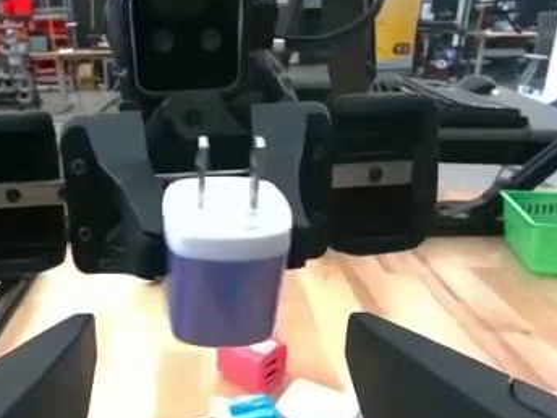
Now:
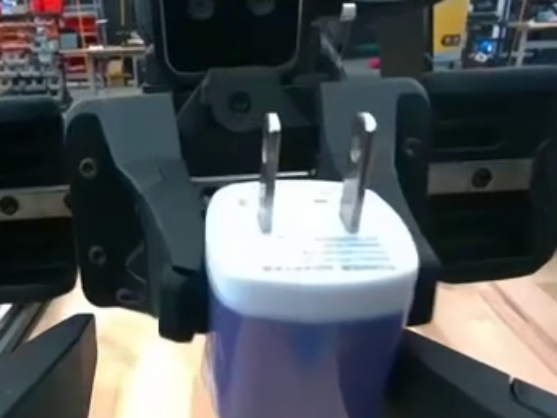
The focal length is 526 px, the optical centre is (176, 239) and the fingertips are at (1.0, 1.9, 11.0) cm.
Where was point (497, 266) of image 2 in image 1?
[387, 242]
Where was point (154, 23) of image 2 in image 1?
[127, 53]
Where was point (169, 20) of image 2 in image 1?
[139, 52]
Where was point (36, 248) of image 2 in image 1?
[33, 230]
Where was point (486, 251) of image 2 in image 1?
[379, 230]
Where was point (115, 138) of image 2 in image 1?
[99, 144]
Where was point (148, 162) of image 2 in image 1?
[123, 163]
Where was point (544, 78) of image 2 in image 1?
[417, 102]
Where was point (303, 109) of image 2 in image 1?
[242, 121]
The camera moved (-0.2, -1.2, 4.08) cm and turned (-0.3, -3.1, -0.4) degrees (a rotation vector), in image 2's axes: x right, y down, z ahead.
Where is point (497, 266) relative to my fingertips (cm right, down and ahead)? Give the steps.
Match in image 1: (387, 242)
Lens distortion: small
Without the rotation = (387, 242) rotated by (0.3, 3.1, 0.4) degrees = (421, 241)
Disparity in x = 421 - 497 = -76 px
Pixels from centre = 421 - 176 = 245 px
Depth = (focal length × move right - pixels from centre × move ahead) / disparity = (526 × (-0.2) - 245 × 4.08) / (-76) = (-105.2 - 999.6) / (-76) = -1104.8 / (-76) = 14.5 cm
Right of the camera ≈ 9.0 cm
Down from the camera ≈ 0.8 cm
Offset = (right, down, depth) - fingertips = (9.0, 0.8, 14.5) - (1.0, 1.9, 11.0) = (8.0, -1.1, 3.5) cm
Between the fingers? no
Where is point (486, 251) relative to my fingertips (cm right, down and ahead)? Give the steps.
Match in image 1: (379, 230)
Lens distortion: small
Without the rotation = (379, 230) rotated by (0.3, 3.1, 0.4) degrees = (413, 229)
Disparity in x = 413 - 486 = -73 px
Pixels from centre = 413 - 176 = 237 px
Depth = (focal length × move right - pixels from centre × move ahead) / disparity = (526 × (-0.2) - 237 × 4.08) / (-73) = (-105.2 - 966.96) / (-73) = -1072.16 / (-73) = 14.7 cm
Right of the camera ≈ 8.8 cm
Down from the camera ≈ 0.4 cm
Offset = (right, down, depth) - fingertips = (8.8, 0.4, 14.7) - (1.0, 1.9, 11.0) = (7.8, -1.5, 3.7) cm
Between the fingers? no
